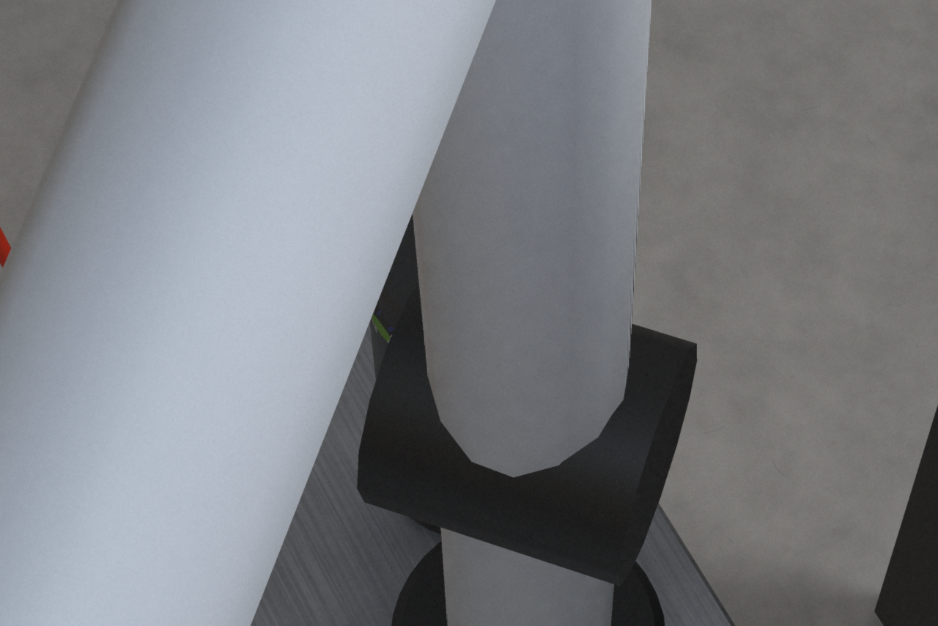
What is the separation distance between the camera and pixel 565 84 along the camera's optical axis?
51.6 centimetres

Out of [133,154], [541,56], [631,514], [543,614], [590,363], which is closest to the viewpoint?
[133,154]

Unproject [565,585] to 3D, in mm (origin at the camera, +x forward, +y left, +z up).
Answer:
(753, -30, -83)

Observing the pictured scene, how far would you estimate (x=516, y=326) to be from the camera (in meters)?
0.607

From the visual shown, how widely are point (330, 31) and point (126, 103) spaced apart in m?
0.032

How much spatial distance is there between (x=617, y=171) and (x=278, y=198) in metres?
0.211

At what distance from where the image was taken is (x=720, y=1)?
6.640 feet

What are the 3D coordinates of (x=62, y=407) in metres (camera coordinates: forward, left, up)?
(0.352, 0.058, -0.013)

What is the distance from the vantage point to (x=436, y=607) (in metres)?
0.855

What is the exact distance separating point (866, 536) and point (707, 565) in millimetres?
118

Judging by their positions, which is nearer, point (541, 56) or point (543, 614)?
point (541, 56)

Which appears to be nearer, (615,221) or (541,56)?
(541,56)

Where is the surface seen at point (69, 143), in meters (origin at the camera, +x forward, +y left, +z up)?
(0.373, 0.061, 0.026)

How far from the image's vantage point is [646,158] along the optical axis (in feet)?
6.385

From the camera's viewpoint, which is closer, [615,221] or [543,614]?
[615,221]

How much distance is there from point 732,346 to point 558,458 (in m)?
1.197

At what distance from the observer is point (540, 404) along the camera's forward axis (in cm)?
64.5

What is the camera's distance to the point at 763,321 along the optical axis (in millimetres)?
1869

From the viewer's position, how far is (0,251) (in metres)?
0.712

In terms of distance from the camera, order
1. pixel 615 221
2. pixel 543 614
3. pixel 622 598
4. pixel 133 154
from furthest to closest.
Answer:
pixel 622 598, pixel 543 614, pixel 615 221, pixel 133 154

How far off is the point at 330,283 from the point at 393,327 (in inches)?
16.75

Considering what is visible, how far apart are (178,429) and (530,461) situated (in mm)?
328

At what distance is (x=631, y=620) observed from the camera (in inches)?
33.50
